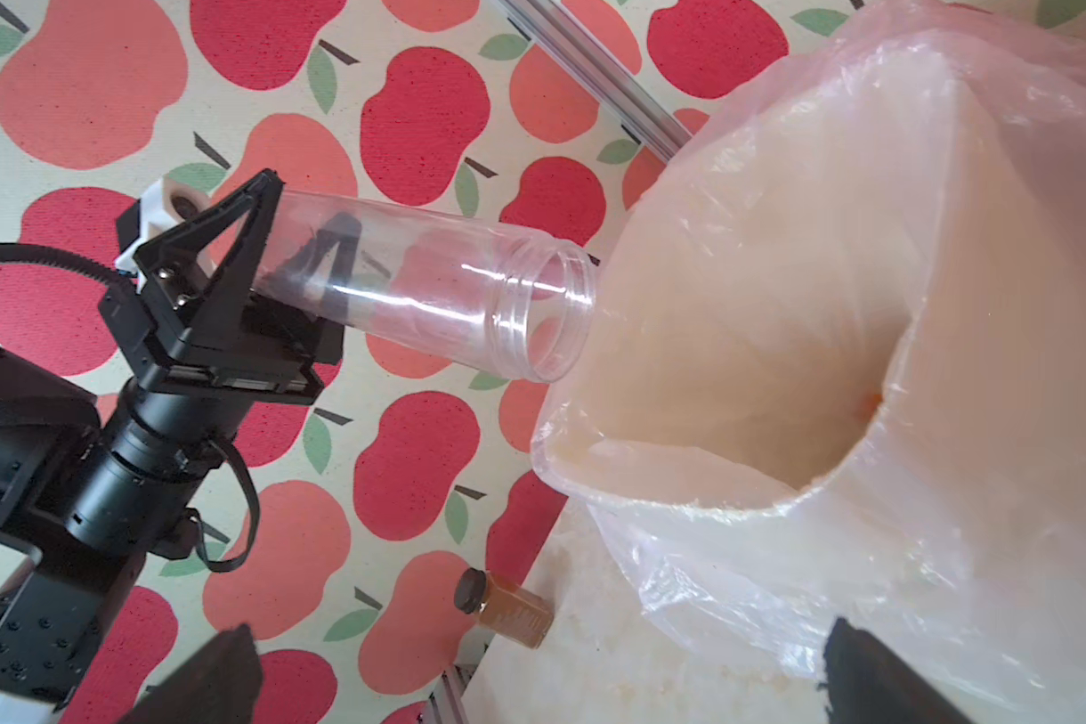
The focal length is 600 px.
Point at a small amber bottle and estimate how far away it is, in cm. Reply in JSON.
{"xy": [517, 614], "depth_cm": 66.4}
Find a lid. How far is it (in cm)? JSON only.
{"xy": [470, 591], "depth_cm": 64.7}
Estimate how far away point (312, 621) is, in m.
0.740
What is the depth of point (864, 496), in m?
0.178
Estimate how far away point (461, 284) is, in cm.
26.9
